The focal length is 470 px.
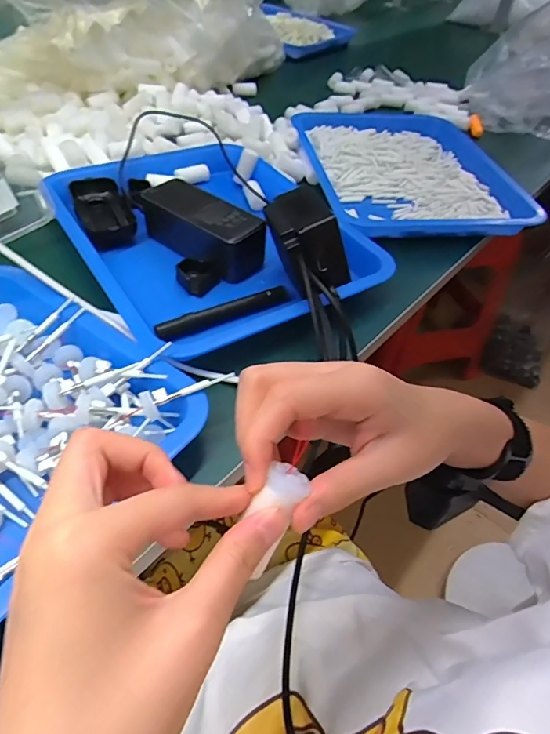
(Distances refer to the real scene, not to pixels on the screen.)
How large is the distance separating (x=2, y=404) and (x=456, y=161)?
661 mm

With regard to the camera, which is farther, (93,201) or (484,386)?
(484,386)

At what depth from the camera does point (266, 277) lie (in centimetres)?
47.1

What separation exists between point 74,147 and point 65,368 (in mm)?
358

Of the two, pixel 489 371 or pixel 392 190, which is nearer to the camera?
pixel 392 190

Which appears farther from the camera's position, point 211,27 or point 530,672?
point 211,27

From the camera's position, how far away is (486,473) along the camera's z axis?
31.7cm

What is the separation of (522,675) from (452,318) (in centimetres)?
136.8

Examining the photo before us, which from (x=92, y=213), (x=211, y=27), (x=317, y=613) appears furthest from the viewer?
(x=211, y=27)

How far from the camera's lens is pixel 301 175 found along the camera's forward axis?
24.41 inches

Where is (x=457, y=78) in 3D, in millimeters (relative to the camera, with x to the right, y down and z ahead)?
(340, -538, 874)

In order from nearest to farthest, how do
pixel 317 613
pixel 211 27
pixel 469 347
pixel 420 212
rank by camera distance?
pixel 317 613 → pixel 420 212 → pixel 211 27 → pixel 469 347

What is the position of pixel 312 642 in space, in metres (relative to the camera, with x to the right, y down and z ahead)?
(0.031, 0.223, 0.378)

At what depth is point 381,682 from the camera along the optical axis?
1.131 ft

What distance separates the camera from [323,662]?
0.37 meters

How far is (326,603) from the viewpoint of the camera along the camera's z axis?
1.346 feet

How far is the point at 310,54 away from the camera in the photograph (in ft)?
3.31

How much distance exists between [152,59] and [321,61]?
0.52 m

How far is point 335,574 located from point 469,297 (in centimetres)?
115.6

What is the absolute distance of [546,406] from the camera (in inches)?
57.83

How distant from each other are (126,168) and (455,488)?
0.49 meters

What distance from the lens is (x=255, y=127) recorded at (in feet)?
2.19

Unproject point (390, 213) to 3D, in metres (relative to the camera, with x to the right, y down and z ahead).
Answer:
(0.143, -0.190, 0.580)
